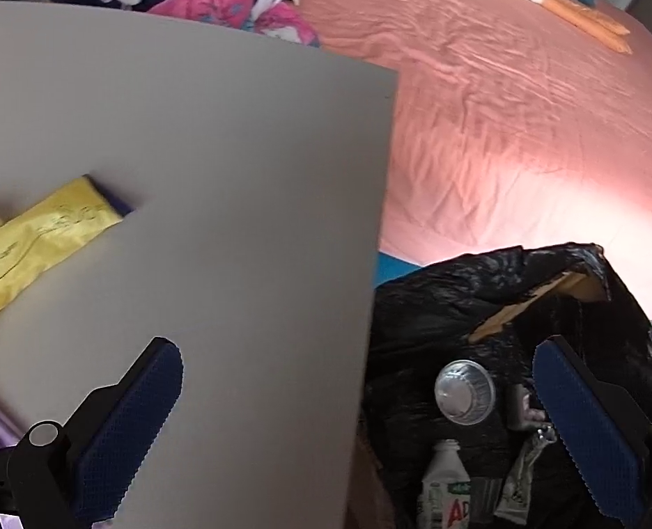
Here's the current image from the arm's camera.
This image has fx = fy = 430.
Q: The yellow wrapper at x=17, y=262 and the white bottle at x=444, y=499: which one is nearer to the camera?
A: The yellow wrapper
